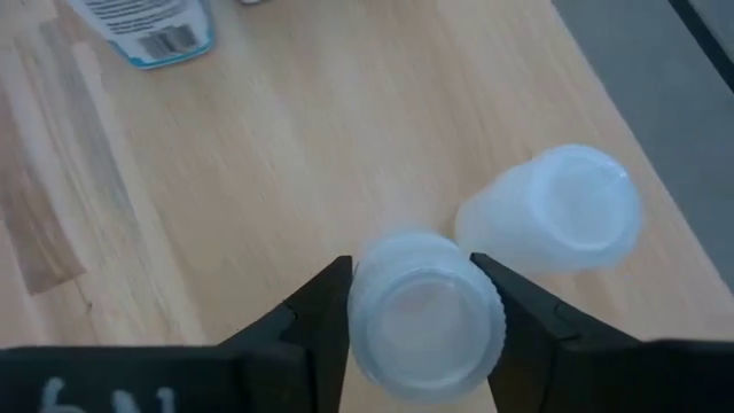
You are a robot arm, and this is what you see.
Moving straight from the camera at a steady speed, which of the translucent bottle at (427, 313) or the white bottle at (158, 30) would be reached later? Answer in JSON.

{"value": "the white bottle"}

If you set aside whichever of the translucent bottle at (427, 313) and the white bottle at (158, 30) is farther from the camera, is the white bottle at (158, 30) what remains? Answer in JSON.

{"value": "no"}

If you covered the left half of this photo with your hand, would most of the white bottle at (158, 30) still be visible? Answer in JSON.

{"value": "no"}

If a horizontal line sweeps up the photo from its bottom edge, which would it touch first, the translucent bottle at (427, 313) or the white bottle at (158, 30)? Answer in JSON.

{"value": "the translucent bottle"}

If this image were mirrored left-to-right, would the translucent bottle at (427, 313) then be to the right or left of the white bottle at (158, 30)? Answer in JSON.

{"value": "left"}

